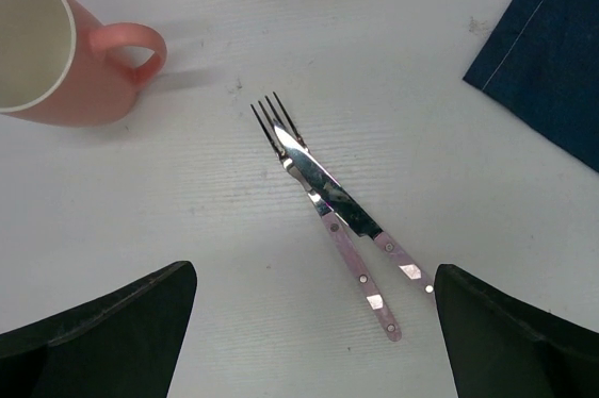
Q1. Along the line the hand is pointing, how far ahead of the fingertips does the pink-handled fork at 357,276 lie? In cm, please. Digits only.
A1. 9

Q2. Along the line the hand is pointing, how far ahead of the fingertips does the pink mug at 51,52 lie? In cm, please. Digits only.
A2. 16

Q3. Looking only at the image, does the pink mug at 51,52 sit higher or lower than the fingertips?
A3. higher

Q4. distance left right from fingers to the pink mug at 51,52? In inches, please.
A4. left by 6

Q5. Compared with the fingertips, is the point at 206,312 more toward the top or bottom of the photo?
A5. bottom

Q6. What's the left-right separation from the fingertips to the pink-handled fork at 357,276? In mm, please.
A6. right by 26

